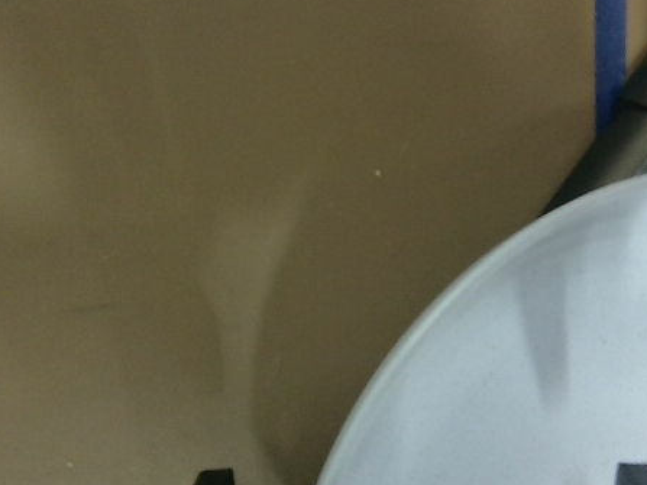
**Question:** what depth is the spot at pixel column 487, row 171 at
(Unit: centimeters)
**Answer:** 17.6 cm

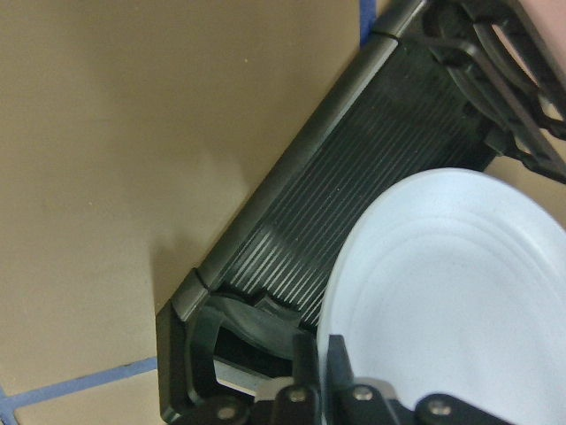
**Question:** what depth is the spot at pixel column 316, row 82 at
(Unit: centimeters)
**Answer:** 22.3 cm

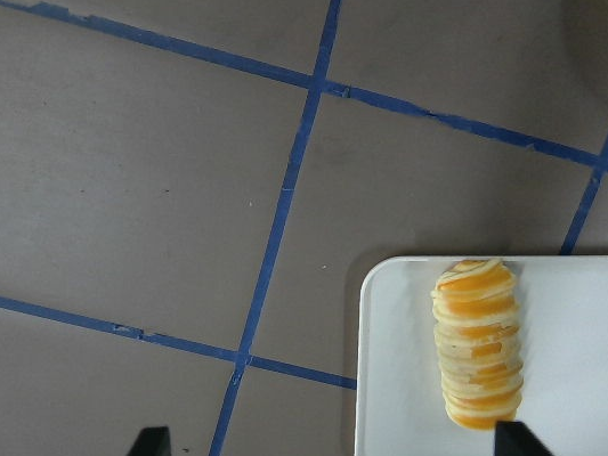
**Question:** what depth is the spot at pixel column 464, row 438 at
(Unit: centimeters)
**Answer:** 47.7 cm

